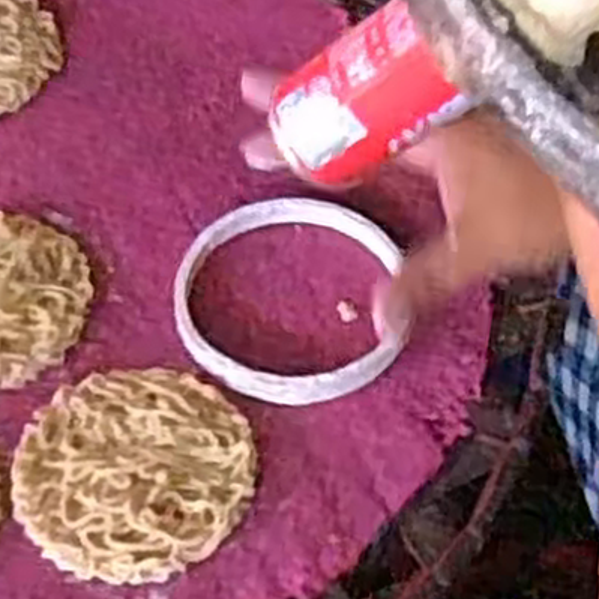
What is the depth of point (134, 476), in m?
0.382
